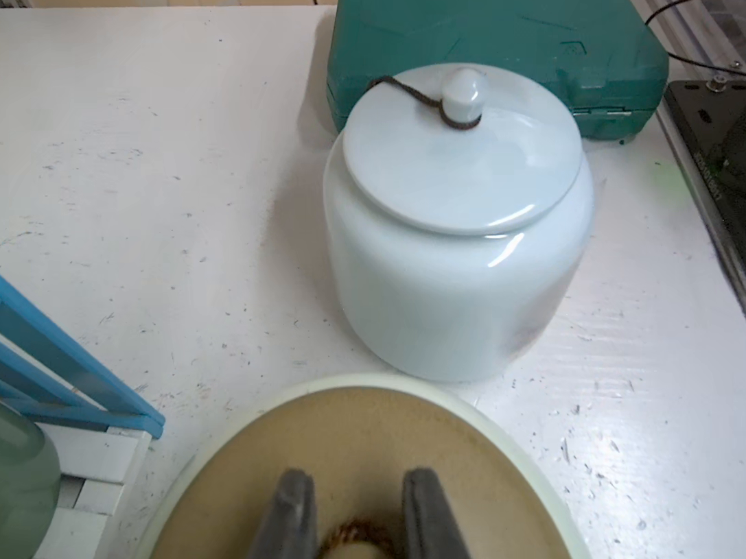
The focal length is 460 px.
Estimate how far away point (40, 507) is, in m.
0.195
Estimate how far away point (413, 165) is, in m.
0.179
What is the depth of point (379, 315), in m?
0.209
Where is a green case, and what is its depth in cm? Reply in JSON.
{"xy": [550, 22], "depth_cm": 35.1}
